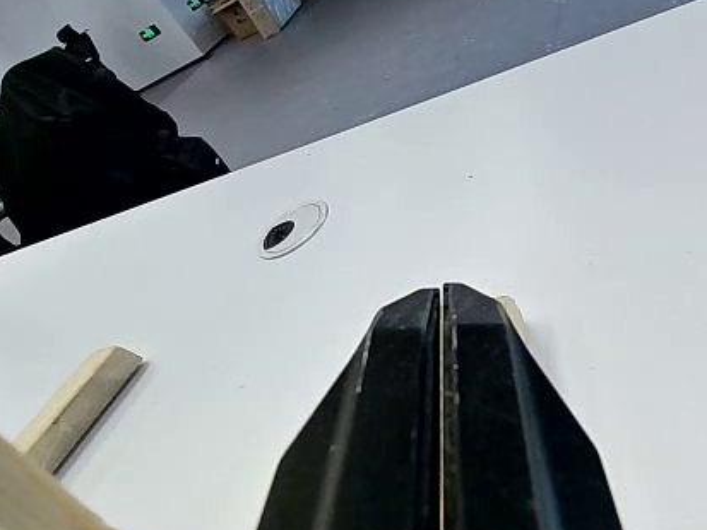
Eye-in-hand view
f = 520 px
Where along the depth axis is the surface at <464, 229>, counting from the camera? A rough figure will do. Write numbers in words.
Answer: Twenty-seven centimetres.
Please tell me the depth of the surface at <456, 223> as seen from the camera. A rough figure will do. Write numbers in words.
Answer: Twenty-eight centimetres.
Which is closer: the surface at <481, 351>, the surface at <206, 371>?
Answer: The surface at <481, 351>.
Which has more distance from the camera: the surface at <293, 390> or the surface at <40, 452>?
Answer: The surface at <40, 452>.
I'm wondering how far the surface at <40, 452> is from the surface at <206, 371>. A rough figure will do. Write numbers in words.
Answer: Ten centimetres.
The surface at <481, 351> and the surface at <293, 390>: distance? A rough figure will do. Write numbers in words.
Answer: Twenty centimetres.
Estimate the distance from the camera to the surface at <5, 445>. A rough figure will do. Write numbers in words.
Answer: Thirteen centimetres.
